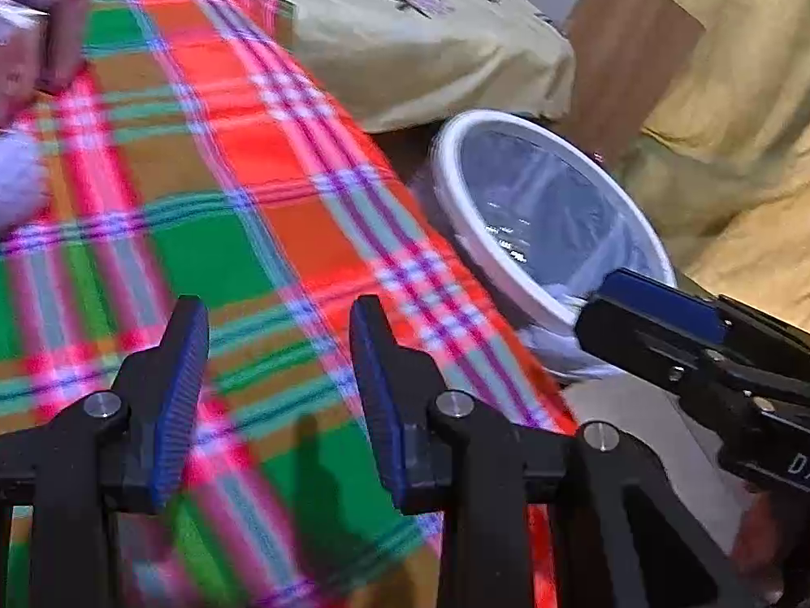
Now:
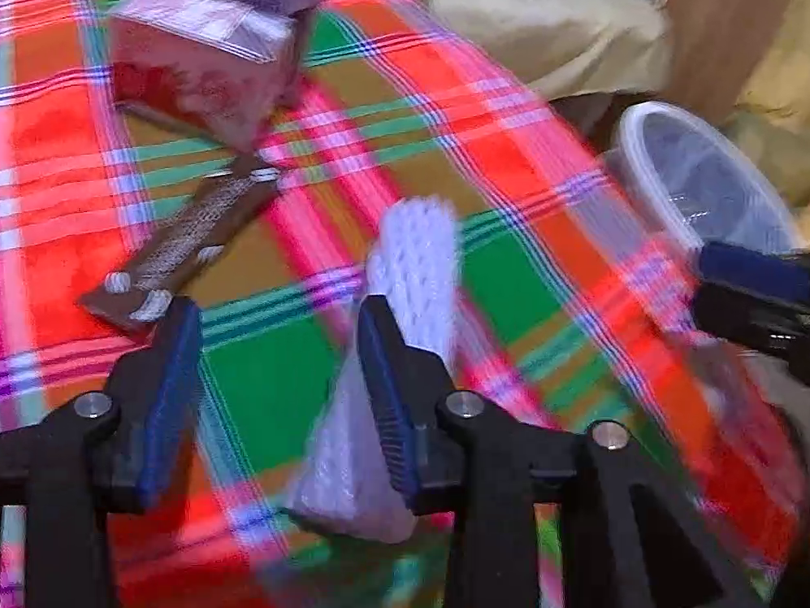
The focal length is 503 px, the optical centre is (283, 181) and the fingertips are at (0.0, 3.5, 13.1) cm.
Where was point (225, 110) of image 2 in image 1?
out of view
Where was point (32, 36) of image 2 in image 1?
out of view
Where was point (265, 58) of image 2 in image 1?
[0, 42]
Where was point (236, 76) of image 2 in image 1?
out of view
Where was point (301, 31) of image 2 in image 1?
[54, 22]
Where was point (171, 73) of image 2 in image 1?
out of view
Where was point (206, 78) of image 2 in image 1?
out of view
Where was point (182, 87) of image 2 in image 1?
out of view
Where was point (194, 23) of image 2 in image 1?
out of view
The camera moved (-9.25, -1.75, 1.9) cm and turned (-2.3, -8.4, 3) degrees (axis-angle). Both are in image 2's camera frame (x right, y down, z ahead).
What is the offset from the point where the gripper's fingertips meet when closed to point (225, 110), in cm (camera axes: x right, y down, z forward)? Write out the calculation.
Match in image 1: out of view, so can't triangulate
Estimated depth ≈ 20.8 cm
Right of the camera = (x - centre x) * depth / focal length = (225 - 283) * 20.8 / 503 = -2.4 cm
Down from the camera = (y - centre y) * depth / focal length = (110 - 181) * 20.8 / 503 = -2.9 cm
From the fingertips = (right, down, depth) - fingertips = (-2.4, -2.9, 20.8) - (0.0, 3.5, 13.1) = (-2.4, -6.4, 7.7) cm
Between the fingers? no
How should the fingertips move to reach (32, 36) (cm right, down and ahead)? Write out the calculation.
Match in image 1: out of view, so can't triangulate
Estimated depth ≈ 24.7 cm
Right of the camera ≈ -14.0 cm
Down from the camera ≈ -8.1 cm
From the fingertips = (right, down, depth) - fingertips = (-14.0, -8.1, 24.7) - (0.0, 3.5, 13.1) = (-14.0, -11.6, 11.6) cm
Between the fingers? no
